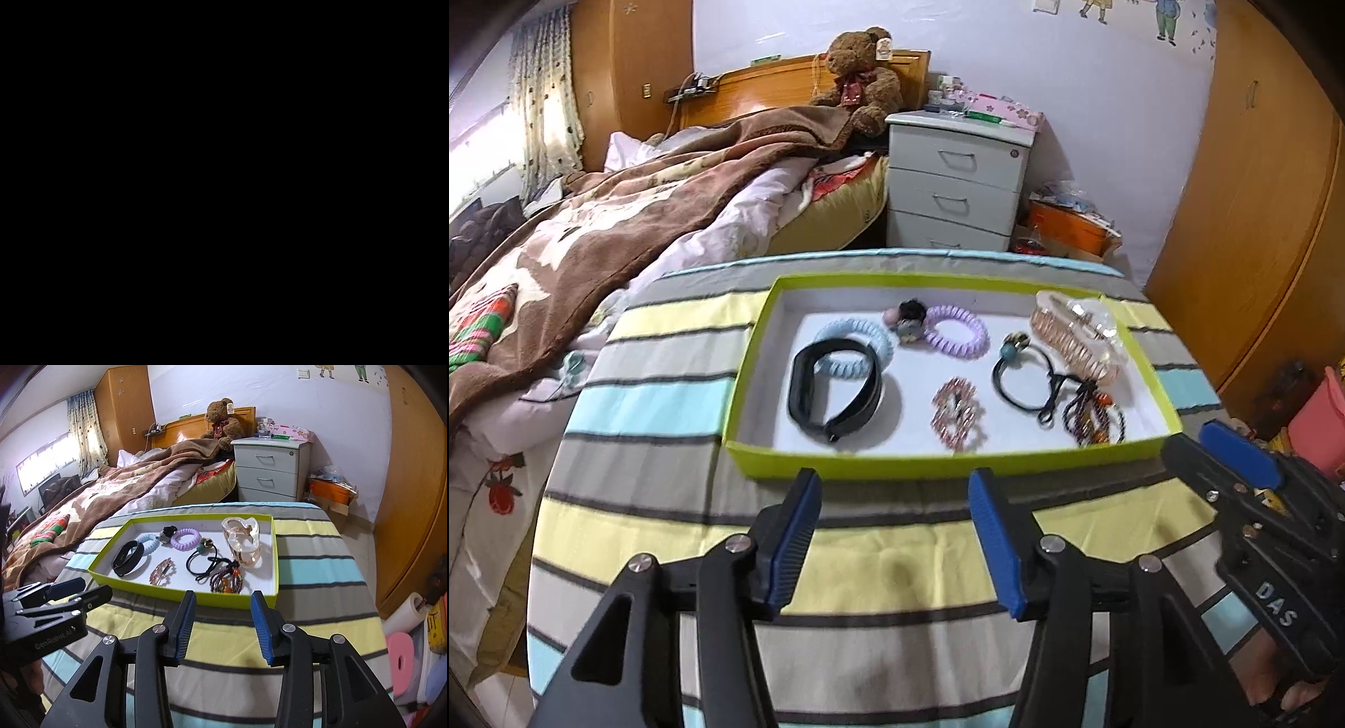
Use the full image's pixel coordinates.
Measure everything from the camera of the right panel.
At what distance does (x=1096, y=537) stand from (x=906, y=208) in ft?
3.279

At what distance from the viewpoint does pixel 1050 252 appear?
41.86 inches

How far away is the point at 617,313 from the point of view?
36.2 centimetres

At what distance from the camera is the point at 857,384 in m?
0.219

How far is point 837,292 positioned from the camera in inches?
10.30

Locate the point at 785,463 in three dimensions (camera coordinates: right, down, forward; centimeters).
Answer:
(-5.3, 4.8, 15.7)

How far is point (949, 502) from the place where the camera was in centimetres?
17.2

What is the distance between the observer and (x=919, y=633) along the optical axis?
12.4 cm

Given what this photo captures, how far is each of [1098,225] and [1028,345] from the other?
41.17 inches

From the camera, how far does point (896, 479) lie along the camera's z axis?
17.5 centimetres

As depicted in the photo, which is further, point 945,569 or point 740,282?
point 740,282

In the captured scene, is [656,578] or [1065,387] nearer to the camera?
[656,578]

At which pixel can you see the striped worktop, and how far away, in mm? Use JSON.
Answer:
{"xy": [876, 557], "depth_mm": 149}

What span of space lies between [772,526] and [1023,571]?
66mm

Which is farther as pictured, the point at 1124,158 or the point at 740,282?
the point at 1124,158

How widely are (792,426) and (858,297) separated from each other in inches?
4.63

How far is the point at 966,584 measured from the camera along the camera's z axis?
0.462 ft

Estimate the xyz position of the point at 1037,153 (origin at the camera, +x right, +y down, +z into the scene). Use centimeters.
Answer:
(52.4, -79.9, 106.0)
